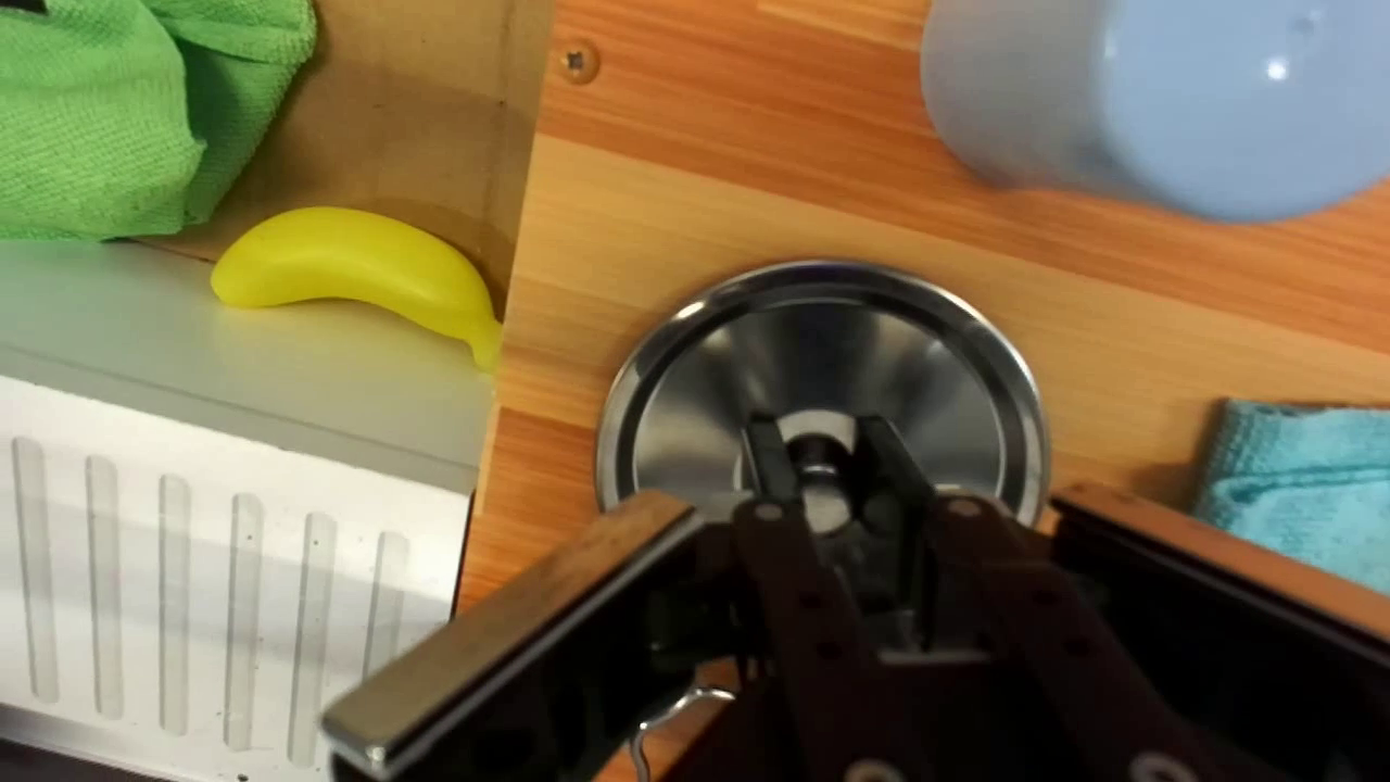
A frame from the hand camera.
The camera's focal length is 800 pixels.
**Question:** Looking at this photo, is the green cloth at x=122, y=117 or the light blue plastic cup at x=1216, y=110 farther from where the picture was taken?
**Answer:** The green cloth.

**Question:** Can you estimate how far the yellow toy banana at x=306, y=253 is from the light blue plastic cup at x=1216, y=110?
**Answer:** About 9.7 inches.

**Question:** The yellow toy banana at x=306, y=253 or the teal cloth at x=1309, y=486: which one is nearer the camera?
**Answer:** The teal cloth.

